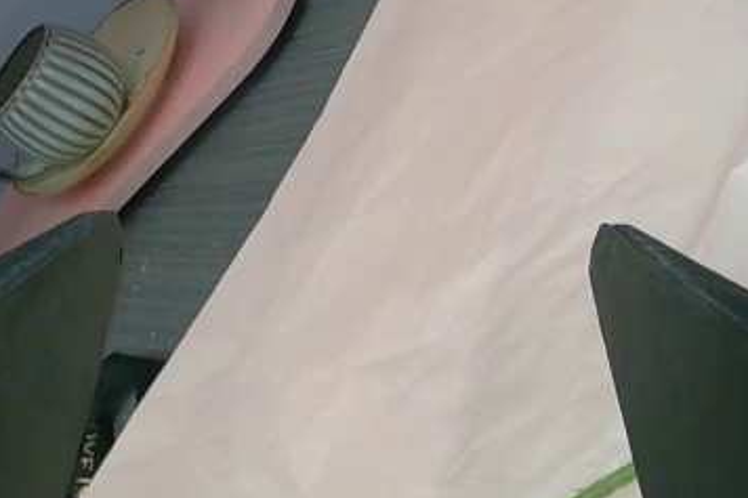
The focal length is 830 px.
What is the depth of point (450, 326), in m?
0.356
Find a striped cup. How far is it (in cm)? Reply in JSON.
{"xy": [57, 93], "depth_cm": 57.9}
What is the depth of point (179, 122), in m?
0.586
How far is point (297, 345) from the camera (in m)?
0.415
